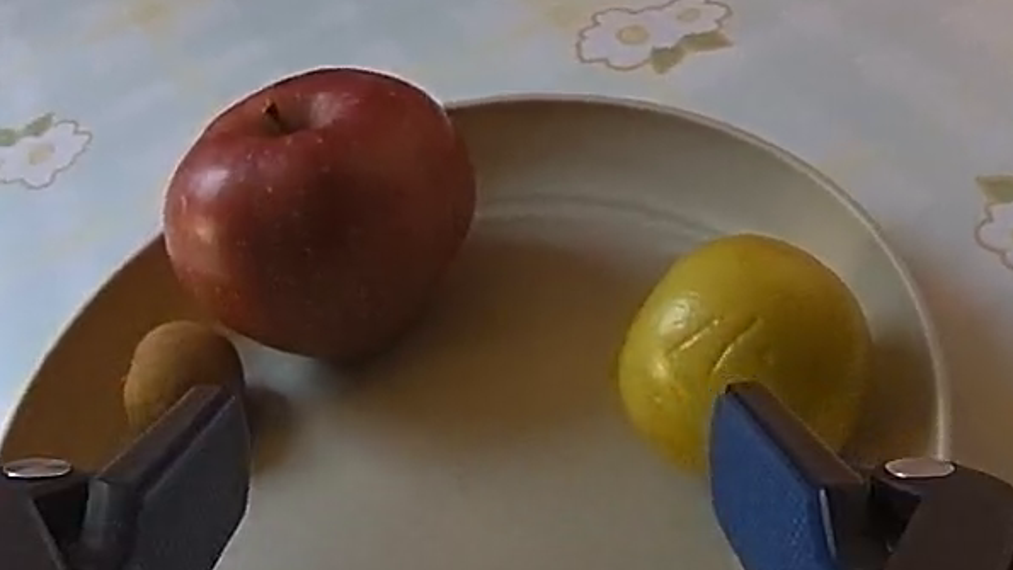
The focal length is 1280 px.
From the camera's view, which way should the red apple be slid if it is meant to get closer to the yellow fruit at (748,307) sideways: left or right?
Right
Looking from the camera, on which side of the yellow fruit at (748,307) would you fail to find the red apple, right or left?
Right
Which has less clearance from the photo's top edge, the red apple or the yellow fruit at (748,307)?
The red apple
